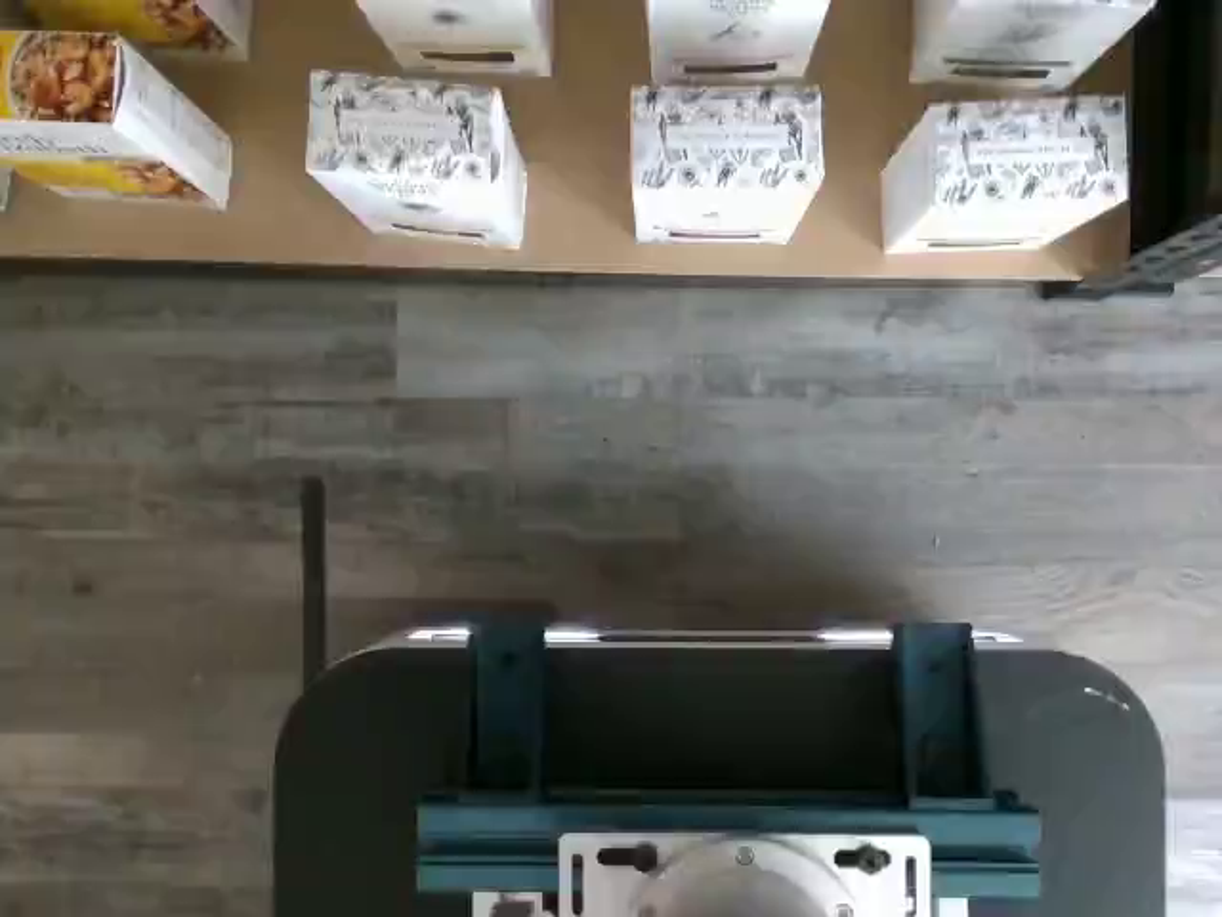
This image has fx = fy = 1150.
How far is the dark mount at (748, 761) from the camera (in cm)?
64.1
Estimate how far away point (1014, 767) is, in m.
0.633
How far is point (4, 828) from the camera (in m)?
1.005
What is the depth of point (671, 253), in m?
0.925
